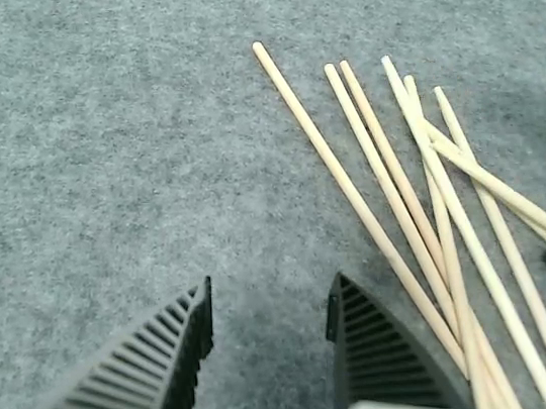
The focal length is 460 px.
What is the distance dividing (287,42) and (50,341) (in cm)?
19.6

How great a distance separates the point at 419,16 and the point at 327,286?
0.191 meters

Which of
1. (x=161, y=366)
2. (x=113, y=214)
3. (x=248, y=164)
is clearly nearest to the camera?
(x=161, y=366)

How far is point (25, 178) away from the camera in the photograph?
0.667ft

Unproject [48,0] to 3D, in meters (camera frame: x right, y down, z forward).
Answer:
(-0.132, -0.120, 0.264)

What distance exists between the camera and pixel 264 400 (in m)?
0.168

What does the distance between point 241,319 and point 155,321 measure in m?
0.081

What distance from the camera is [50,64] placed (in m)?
0.239

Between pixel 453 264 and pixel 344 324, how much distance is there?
0.363 ft

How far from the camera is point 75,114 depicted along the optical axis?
0.224 metres

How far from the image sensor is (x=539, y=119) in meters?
0.255

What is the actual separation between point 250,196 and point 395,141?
0.082m

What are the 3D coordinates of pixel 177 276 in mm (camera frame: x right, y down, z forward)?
(-40, 30, 187)

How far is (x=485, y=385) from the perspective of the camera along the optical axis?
177 millimetres

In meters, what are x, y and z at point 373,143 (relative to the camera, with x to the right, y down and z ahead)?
(0.051, -0.031, 0.235)

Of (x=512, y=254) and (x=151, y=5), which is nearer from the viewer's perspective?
(x=512, y=254)

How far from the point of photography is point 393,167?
0.733ft

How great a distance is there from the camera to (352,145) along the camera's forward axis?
231 mm

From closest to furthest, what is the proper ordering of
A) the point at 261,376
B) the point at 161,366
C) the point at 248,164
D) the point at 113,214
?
the point at 161,366 < the point at 261,376 < the point at 113,214 < the point at 248,164

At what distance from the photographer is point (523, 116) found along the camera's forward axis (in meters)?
0.254

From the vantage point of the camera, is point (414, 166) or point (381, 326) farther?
point (414, 166)

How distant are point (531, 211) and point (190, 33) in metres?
0.199

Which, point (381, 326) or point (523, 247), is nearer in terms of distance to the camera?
point (381, 326)
